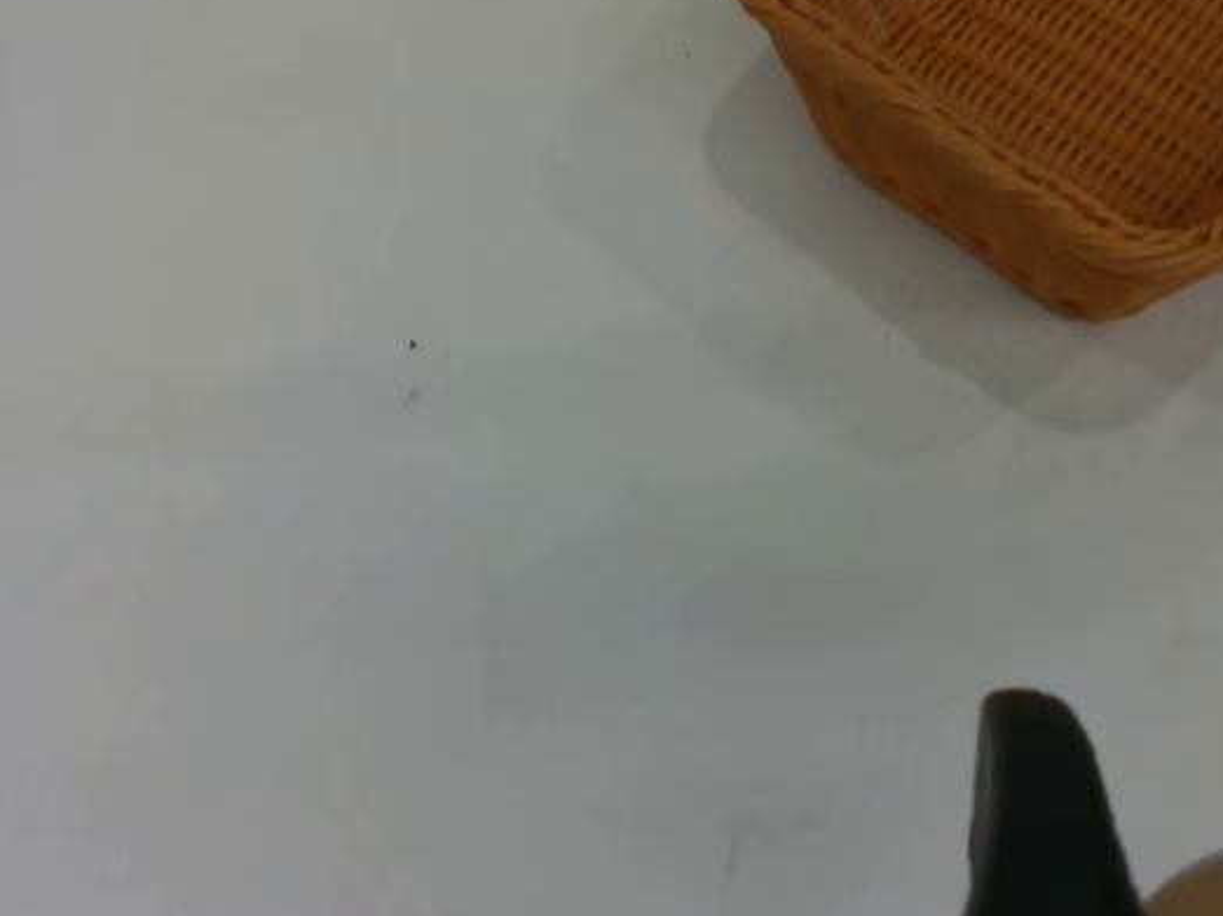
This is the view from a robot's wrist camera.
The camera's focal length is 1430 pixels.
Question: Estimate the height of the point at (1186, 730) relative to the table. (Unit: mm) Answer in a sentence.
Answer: Measured up from the table, the point at (1186, 730) is at 0 millimeters.

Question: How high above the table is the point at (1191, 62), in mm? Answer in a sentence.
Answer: Relative to the table, the height of the point at (1191, 62) is 22 millimeters.

